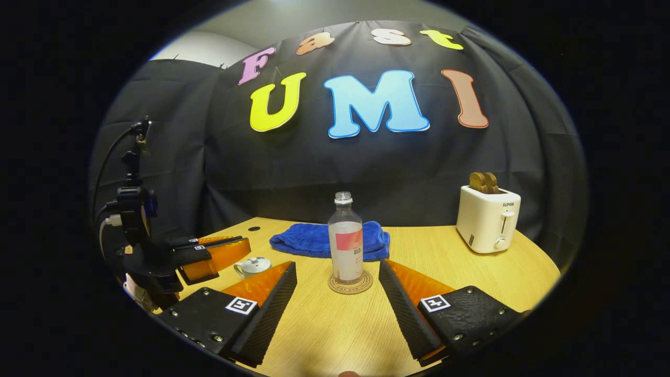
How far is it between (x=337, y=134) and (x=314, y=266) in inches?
20.50

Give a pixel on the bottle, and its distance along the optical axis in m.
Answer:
(346, 242), 0.271 m

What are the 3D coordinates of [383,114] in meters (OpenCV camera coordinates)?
(0.175, -0.328, 0.537)

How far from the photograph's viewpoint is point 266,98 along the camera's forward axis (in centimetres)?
67.8

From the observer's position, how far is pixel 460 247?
0.35m

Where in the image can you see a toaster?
(488, 217)

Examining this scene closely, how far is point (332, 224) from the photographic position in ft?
0.92

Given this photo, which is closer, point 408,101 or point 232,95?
point 408,101

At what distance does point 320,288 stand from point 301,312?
76 millimetres

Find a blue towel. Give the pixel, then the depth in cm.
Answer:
(314, 237), 47.4 cm

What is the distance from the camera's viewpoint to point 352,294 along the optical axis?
264 millimetres

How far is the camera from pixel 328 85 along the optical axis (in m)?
0.58

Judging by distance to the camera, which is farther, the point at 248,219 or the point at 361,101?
the point at 248,219

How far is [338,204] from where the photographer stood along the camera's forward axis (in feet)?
0.93

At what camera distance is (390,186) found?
22.94 inches

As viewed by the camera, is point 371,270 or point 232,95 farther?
point 232,95

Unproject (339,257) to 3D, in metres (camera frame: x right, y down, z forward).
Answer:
(0.007, 0.129, 0.280)

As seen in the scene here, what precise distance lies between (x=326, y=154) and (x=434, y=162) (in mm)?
407

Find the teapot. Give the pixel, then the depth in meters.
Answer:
(253, 266), 0.266 meters

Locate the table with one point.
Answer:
(444, 272)

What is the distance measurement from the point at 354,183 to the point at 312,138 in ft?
0.88

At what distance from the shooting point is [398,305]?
8.3 centimetres
